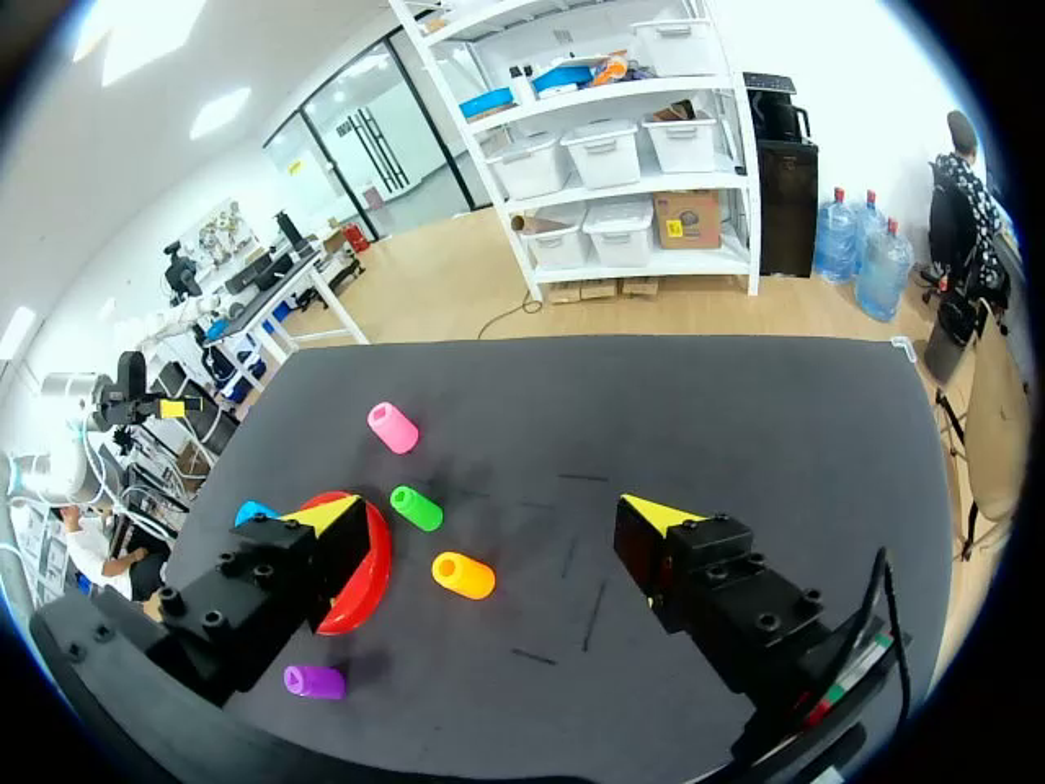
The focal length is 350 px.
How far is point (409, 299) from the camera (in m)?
2.401
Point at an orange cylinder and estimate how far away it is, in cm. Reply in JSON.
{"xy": [459, 572], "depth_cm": 22.3}
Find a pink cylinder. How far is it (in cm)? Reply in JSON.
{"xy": [386, 420], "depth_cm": 36.6}
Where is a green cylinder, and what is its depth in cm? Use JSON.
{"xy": [412, 505], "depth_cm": 28.6}
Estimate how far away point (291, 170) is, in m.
3.197
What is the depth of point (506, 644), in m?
0.216
